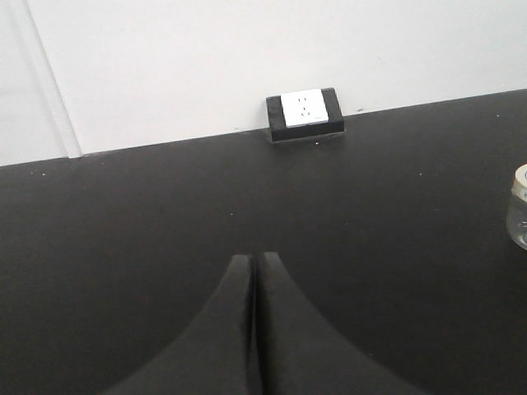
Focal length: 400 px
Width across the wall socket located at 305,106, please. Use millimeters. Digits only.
87
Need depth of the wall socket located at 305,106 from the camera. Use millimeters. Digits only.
828
